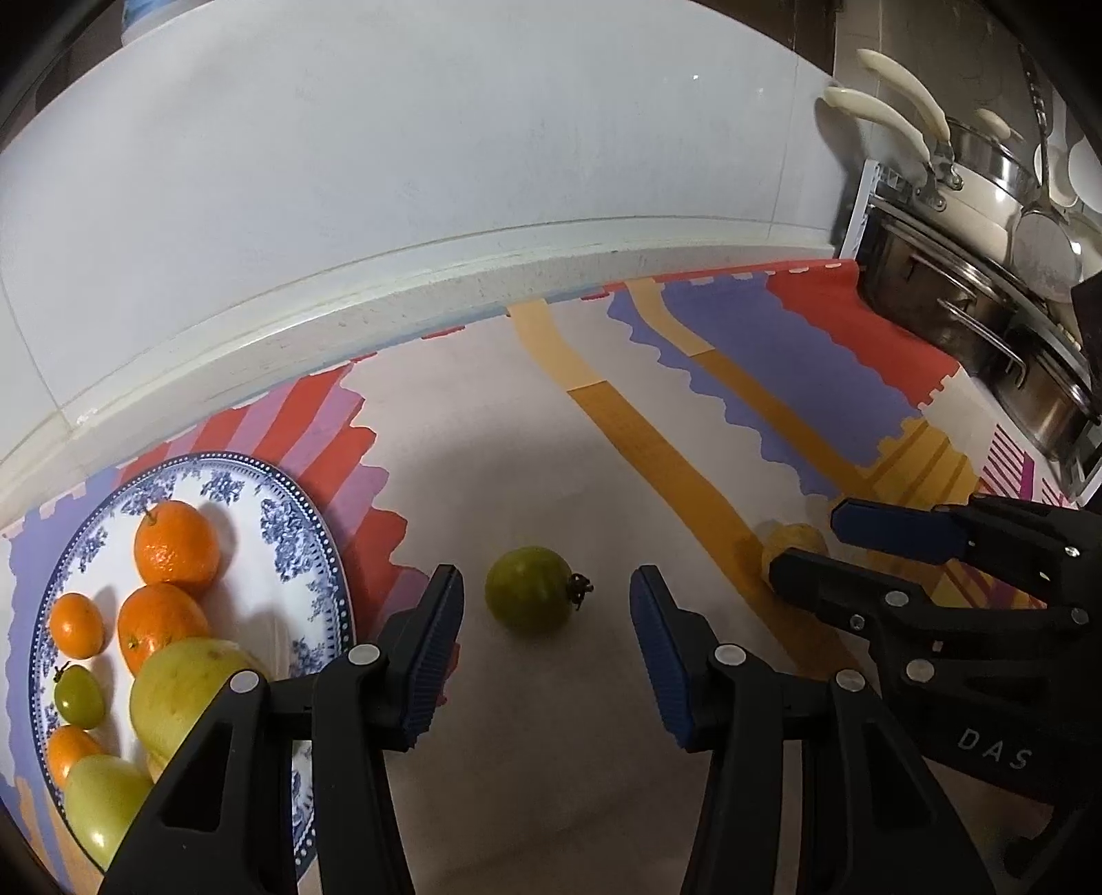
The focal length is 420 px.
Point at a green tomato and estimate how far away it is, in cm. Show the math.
Position in the image: (534, 588)
Edges: (497, 560), (566, 620)
Apparent span = √((566 - 497)² + (620 - 560)²) = 91 px
Physical span ≈ 2.8 cm
Distance = focal length × physical span / apparent span = 420 × 2.8 / 91 = 12.9 cm
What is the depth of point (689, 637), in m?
0.081
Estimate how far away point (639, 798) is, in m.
0.092
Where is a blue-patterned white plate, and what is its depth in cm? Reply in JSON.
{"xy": [277, 597], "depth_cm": 12.4}
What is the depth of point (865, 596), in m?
0.087
